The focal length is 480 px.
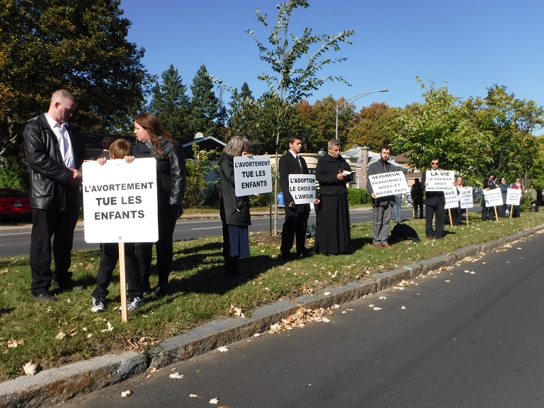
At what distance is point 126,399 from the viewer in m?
3.29

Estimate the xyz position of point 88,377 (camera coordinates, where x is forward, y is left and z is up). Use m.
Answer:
(3.33, 1.29, -1.21)

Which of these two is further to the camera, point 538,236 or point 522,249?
point 538,236

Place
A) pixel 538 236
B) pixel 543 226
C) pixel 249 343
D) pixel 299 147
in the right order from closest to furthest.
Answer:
pixel 249 343
pixel 299 147
pixel 538 236
pixel 543 226

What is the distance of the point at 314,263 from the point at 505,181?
1908 cm

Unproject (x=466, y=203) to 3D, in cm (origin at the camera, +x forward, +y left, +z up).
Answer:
(1739, -711, 1)

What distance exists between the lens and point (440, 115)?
16359 mm

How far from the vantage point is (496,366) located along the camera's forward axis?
400 cm

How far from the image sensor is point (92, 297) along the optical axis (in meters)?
4.91

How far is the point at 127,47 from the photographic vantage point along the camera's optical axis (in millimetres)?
25453

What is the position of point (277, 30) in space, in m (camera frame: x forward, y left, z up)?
(9.79, -0.12, 3.55)

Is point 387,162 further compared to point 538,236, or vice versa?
point 538,236

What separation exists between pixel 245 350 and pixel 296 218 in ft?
12.3

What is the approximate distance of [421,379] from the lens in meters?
3.71

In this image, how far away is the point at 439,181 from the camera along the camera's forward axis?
11688mm

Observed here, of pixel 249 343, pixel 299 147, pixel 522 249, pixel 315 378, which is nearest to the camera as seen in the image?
pixel 315 378

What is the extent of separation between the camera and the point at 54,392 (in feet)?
10.4

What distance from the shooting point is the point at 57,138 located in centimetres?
494

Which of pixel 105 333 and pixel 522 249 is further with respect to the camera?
pixel 522 249

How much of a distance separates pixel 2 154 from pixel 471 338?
27828 mm

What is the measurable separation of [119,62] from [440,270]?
22032mm

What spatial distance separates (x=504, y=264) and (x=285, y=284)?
558 cm

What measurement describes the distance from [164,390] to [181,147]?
260 centimetres
